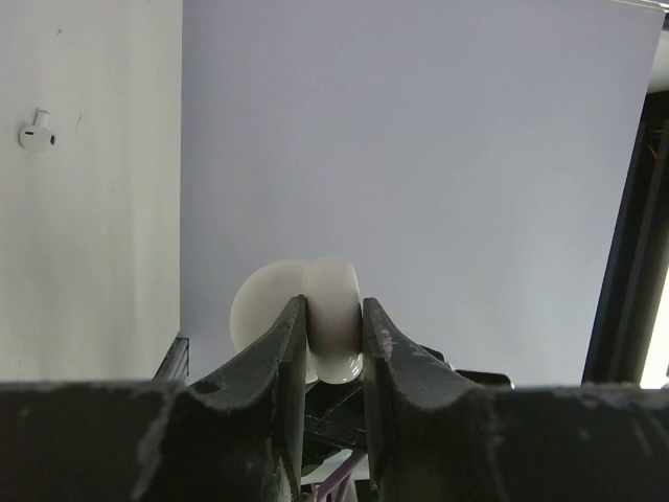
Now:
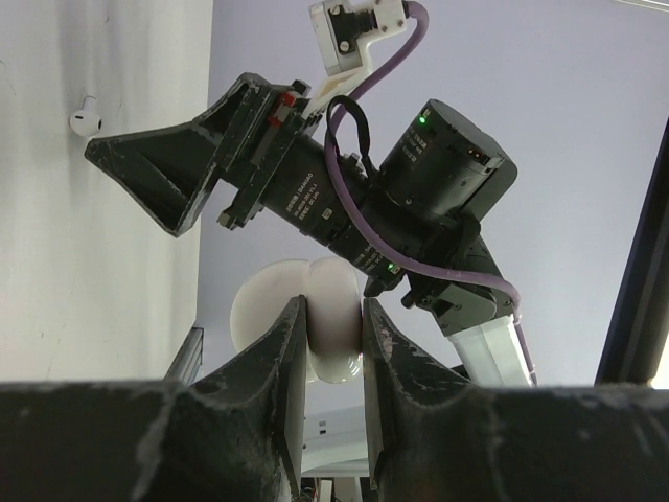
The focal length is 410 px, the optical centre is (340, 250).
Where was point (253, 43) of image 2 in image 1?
[227, 48]
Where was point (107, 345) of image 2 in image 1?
[77, 363]
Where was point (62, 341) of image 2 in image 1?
[23, 363]
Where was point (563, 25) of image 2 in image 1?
[537, 21]
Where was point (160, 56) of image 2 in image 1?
[124, 66]
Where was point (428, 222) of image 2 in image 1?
moved
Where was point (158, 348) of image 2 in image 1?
[138, 362]
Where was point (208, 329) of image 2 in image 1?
[194, 339]
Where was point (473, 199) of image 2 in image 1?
moved
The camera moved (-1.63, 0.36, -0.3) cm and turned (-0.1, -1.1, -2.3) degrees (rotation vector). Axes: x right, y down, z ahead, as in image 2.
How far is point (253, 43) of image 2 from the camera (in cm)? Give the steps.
In image 1: (227, 48)
Lens distortion: small
Corrected for the turn = (227, 48) rotated by (0.1, 1.1, 2.3) degrees = (243, 44)
Disparity in x = 243 − 253 = -10 px
Pixels from centre = 243 − 340 = -97 px
Depth = (focal length × move right − pixels from centre × move ahead) ÷ disparity = (410 × (-1.63) − (-97) × (-0.3)) ÷ (-10) = (-668.3 − 29.1) ÷ (-10) = -697.4 ÷ (-10) = 69.7 cm
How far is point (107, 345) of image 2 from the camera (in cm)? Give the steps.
In image 1: (77, 363)
Lens distortion: small
Corrected for the turn = (77, 363) rotated by (0.1, 1.1, 2.3) degrees = (84, 351)
Disparity in x = 84 − 107 = -23 px
Pixels from centre = 84 − 340 = -256 px
Depth = (focal length × move right − pixels from centre × move ahead) ÷ disparity = (410 × (-1.63) − (-256) × (-0.3)) ÷ (-23) = (-668.3 − 76.8) ÷ (-23) = -745.1 ÷ (-23) = 32.4 cm
